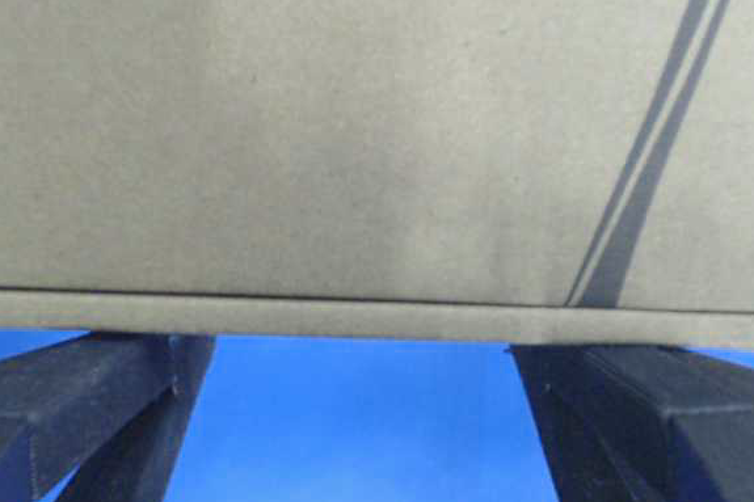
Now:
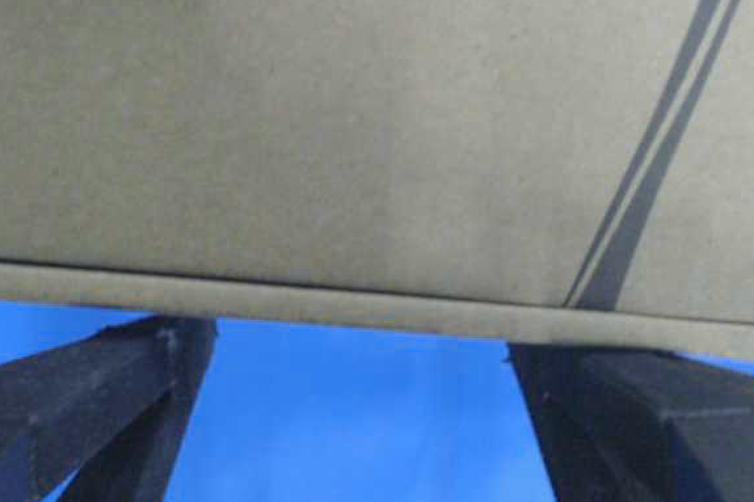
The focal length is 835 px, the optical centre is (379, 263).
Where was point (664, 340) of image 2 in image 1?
moved
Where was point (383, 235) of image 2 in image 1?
moved
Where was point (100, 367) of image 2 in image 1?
on the gripper
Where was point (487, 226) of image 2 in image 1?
moved
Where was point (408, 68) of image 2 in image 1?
moved
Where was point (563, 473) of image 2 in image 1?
on the gripper
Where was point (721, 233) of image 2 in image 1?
moved
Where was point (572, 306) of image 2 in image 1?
moved
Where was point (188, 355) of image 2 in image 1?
on the gripper
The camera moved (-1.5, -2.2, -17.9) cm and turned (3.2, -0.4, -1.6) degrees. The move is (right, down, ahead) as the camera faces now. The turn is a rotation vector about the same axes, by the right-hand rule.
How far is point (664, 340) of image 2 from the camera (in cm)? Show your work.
Match in image 1: it moved, so can't triangulate
Depth by eye ≈ 11.6 cm
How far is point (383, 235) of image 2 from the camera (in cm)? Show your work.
Match in image 1: it moved, so can't triangulate
Depth by eye ≈ 10.8 cm
